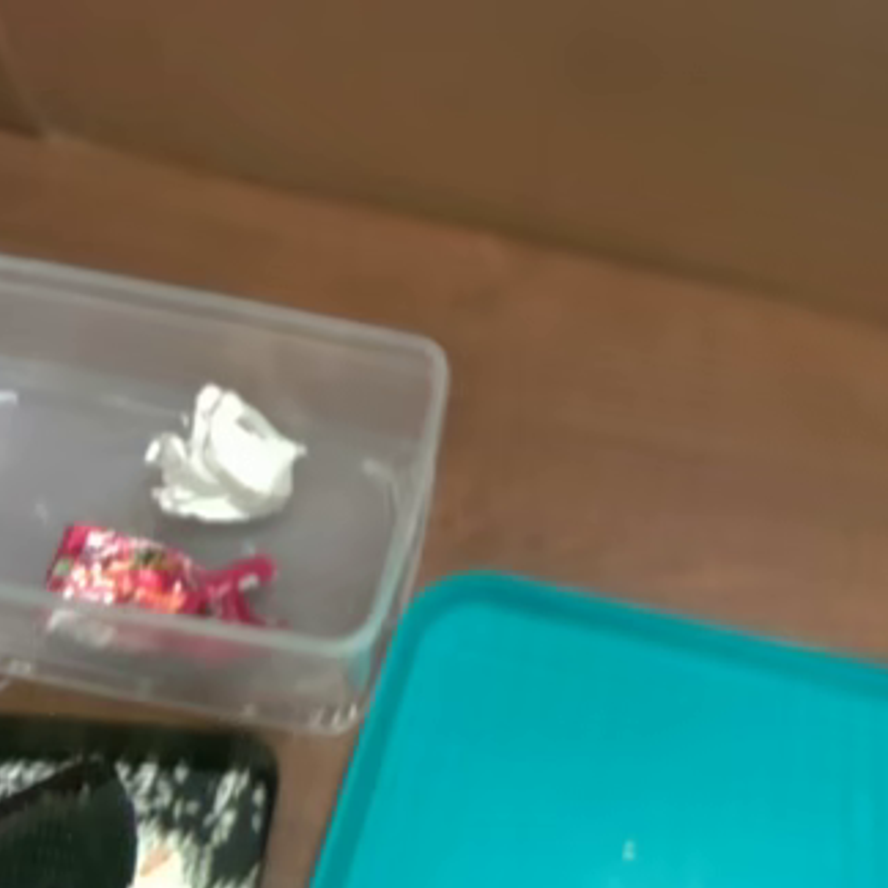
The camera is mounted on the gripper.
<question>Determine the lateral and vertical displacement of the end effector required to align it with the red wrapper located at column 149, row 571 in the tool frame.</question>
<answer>216 mm left; 169 mm down</answer>
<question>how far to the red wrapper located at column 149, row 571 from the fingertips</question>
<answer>430 mm</answer>
